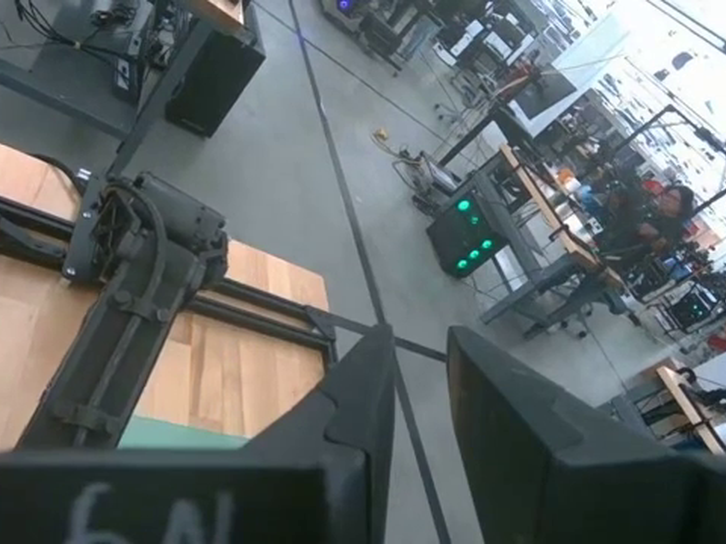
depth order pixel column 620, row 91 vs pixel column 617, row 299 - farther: Pixel column 620, row 91.
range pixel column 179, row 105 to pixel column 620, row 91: 13.6 ft.
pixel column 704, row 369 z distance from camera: 11.5 ft.
